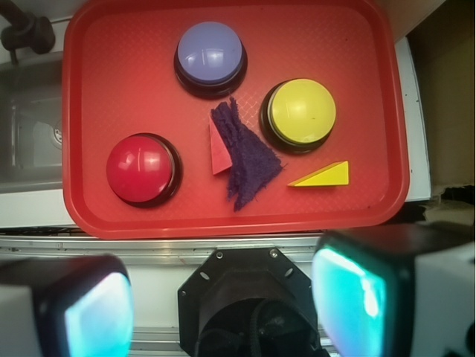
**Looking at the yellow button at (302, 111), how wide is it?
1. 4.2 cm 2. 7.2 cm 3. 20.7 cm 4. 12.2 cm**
2.

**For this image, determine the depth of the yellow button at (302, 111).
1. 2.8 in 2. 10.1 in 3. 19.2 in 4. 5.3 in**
2.

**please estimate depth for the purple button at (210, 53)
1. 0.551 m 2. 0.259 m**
2.

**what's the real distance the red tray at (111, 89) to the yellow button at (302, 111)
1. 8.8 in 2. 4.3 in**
1.

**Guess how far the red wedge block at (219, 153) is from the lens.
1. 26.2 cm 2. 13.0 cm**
1.

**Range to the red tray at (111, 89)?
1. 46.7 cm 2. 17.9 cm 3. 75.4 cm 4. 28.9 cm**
4.

